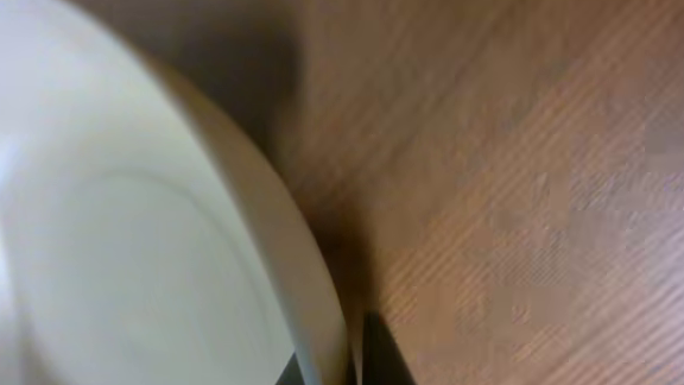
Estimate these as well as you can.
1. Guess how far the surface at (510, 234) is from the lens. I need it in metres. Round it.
0.12 metres
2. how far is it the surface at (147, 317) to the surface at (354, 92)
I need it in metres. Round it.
0.12 metres
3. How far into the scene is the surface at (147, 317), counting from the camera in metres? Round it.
0.15 metres
